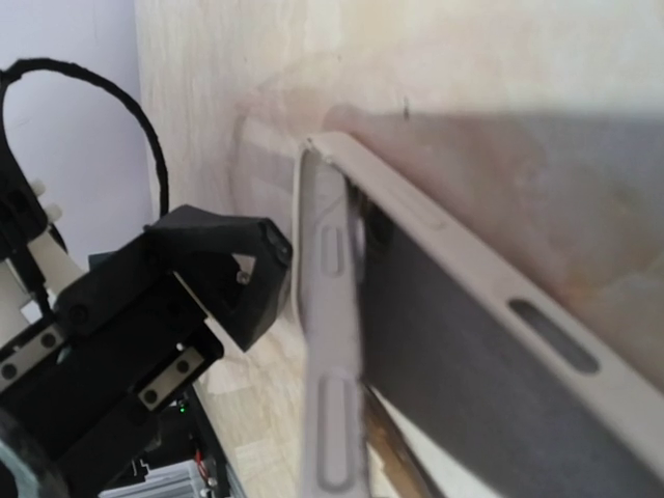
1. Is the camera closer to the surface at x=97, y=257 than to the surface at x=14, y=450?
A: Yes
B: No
B
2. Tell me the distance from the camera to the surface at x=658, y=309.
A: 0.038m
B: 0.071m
B
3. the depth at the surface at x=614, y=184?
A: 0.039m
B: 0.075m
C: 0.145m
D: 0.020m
B
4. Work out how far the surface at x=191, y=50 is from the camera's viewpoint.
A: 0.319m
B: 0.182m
A
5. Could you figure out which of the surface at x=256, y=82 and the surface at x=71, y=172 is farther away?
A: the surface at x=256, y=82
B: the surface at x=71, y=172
B
